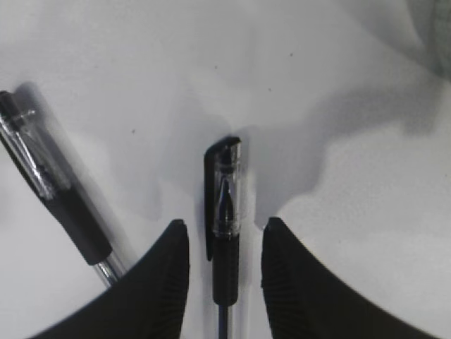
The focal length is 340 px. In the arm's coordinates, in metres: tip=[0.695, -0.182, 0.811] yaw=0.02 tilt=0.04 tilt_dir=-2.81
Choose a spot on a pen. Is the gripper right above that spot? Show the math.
Pen: pixel (51, 183)
Spot straight below the gripper: (223, 220)
Offset right in the picture ≈ -0.061 m
Offset up in the picture ≈ 0.013 m
Picture right, in the arm's axes = (cos(yaw), sin(yaw)) = (cos(0.02), sin(0.02)) = (1.000, 0.020)
Picture up, in the arm's axes = (-sin(yaw), cos(yaw)) = (-0.020, 1.000)
Move = offset right × picture right + offset up × picture up = -0.061 × (1.000, 0.020) + 0.013 × (-0.020, 1.000) = (-0.061, 0.012) m
New position = tip + move = (0.695, -0.182) + (-0.061, 0.012) = (0.634, -0.170) m
Distance to move = √((-0.061)² + 0.012²) = 0.062 m
Lined up (within 0.02 m)? 0.062 ≥ 0.02, so no
